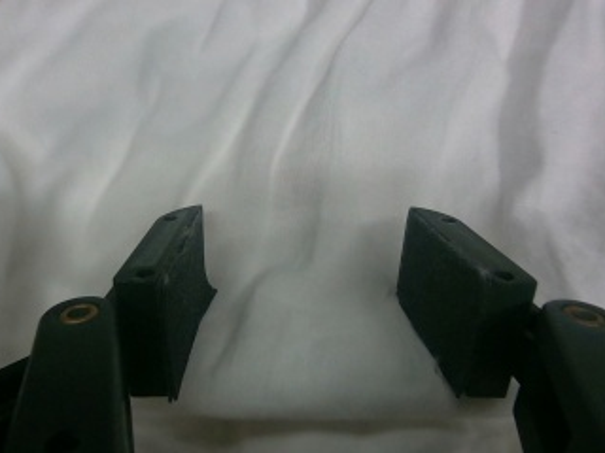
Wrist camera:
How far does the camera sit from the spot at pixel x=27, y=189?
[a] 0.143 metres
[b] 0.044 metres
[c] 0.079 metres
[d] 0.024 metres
a
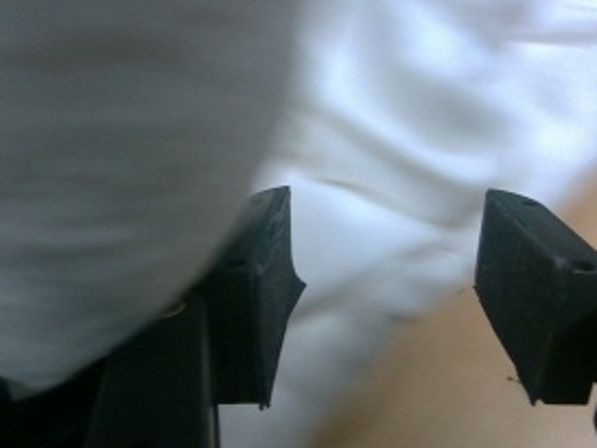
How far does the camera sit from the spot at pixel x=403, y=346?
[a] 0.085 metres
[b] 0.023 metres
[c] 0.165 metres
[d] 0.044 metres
c
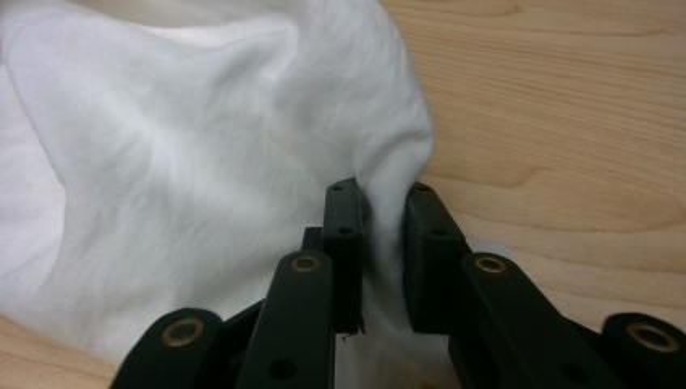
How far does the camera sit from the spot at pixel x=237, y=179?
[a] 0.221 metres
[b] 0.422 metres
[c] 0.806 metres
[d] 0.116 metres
d
